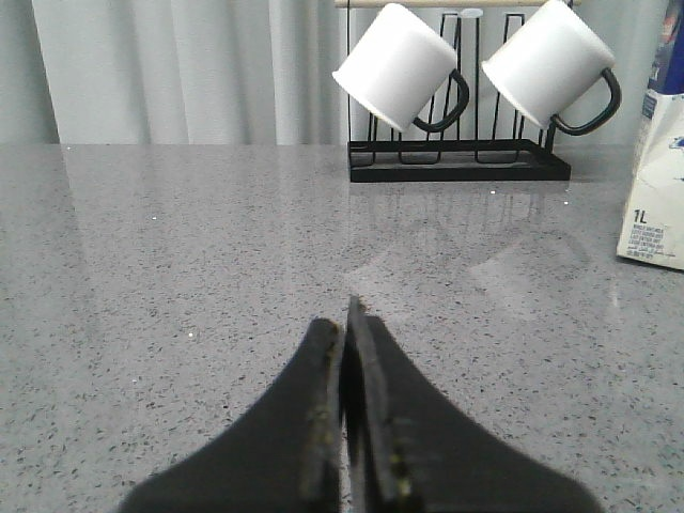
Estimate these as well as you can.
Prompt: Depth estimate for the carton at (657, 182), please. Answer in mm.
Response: 339 mm.

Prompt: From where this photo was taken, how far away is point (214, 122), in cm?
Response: 70 cm.

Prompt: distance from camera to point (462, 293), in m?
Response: 0.33 m.

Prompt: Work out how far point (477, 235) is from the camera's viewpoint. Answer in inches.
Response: 16 in.

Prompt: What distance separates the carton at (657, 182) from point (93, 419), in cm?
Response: 35 cm.

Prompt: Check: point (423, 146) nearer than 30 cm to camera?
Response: Nope.

